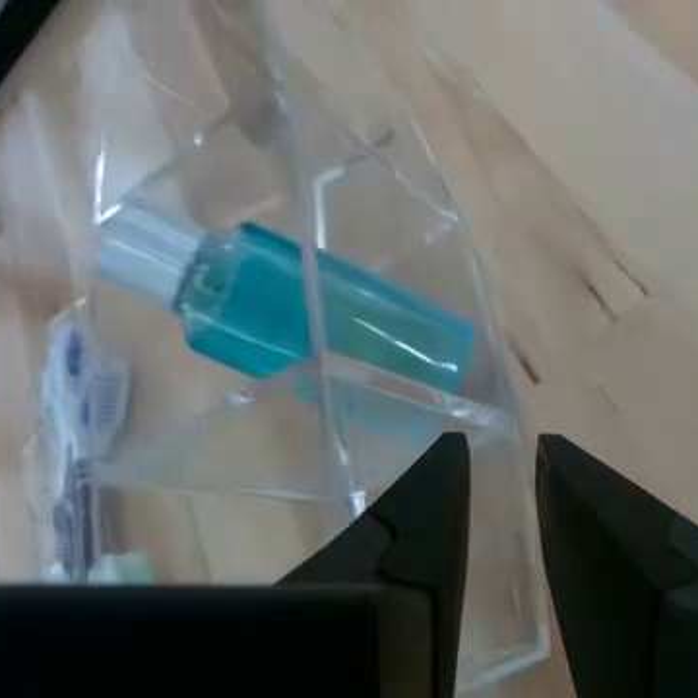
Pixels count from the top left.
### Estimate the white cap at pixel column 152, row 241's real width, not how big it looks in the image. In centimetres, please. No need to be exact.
2

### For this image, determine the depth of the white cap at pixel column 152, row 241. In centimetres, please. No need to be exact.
15

